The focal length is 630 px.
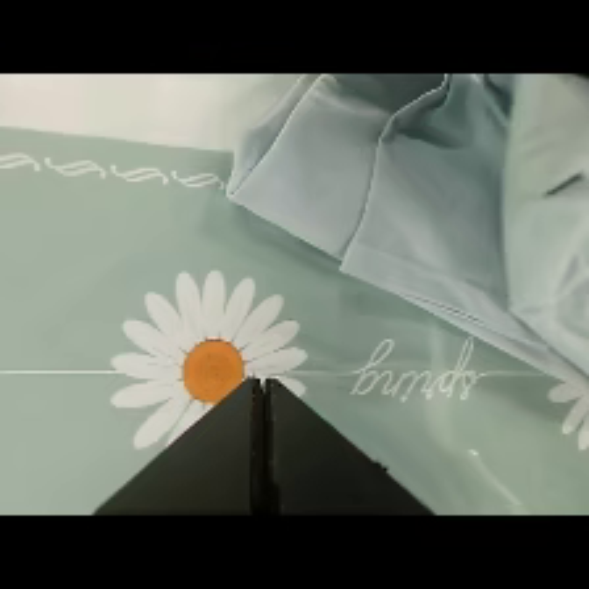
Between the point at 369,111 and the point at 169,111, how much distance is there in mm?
131

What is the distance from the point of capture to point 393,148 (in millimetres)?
406

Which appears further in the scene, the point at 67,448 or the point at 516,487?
the point at 516,487

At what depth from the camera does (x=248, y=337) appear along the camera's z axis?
37.8 centimetres

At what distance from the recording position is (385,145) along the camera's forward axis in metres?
0.404

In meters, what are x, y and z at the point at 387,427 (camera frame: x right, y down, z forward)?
(0.074, 0.080, 0.412)

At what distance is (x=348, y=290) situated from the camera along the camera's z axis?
404 mm

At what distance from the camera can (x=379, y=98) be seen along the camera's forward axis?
1.349 ft

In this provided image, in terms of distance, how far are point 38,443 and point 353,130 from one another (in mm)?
265

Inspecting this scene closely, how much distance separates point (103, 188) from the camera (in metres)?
0.350

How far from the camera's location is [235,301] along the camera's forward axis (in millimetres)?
376

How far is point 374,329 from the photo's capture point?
1.345ft

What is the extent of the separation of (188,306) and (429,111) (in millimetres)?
206

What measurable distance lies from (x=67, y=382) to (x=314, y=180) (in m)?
0.190

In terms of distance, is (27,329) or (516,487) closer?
(27,329)

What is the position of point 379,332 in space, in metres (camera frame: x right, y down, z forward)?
(0.069, 0.018, 0.412)

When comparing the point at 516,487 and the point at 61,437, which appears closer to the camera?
the point at 61,437

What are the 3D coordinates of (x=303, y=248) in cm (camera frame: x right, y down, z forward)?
(1.8, -3.5, 39.3)

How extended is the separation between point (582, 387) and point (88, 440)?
35.7cm

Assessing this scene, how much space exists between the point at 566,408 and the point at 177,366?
294 millimetres

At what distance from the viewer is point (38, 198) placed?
33.7 cm
